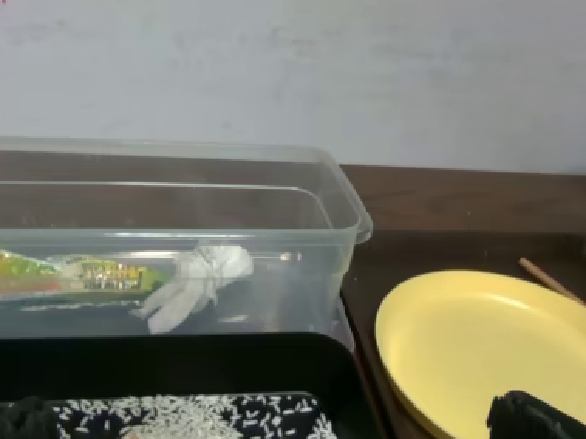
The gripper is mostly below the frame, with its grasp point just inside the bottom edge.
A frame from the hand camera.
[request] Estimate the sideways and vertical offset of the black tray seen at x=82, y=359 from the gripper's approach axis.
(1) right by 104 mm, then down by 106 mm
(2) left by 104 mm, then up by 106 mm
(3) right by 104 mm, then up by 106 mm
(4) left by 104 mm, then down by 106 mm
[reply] (4)
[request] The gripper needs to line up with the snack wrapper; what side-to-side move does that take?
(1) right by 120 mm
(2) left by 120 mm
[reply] (2)
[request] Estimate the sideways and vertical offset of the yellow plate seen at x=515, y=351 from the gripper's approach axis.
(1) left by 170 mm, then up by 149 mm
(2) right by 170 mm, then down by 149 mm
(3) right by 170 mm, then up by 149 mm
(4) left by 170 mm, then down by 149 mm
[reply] (2)
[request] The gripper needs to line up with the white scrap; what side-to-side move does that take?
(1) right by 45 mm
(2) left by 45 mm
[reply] (2)
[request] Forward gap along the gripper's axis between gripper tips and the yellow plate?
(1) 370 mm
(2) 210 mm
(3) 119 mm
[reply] (2)
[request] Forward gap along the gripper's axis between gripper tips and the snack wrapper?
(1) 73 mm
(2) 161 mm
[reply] (2)
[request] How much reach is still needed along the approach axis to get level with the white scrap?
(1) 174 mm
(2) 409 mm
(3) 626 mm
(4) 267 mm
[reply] (1)
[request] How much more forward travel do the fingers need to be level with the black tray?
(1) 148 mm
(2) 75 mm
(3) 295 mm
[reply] (1)
